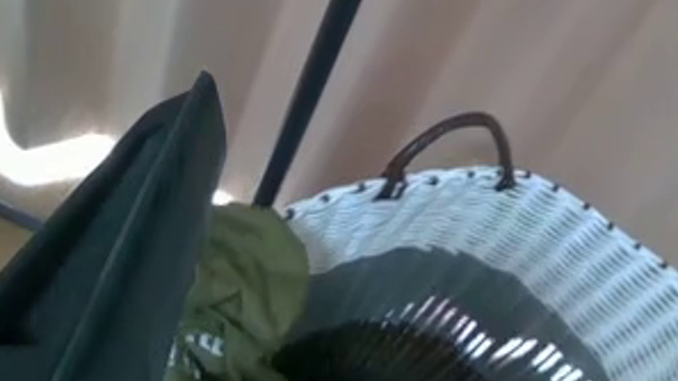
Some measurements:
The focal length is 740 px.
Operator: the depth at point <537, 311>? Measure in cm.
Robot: The camera is 86.0 centimeters from point <537, 311>.
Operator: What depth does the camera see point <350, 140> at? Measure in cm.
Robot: Around 93.8 centimeters.
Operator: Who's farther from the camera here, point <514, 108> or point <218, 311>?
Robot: Point <514, 108> sits farther back.
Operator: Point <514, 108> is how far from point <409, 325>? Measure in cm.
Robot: Estimated: 30.1 centimeters.
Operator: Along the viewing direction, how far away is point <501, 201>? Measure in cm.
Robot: Point <501, 201> sits about 76.0 centimeters away.
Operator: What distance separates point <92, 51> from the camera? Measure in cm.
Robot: Approximately 96.7 centimeters.
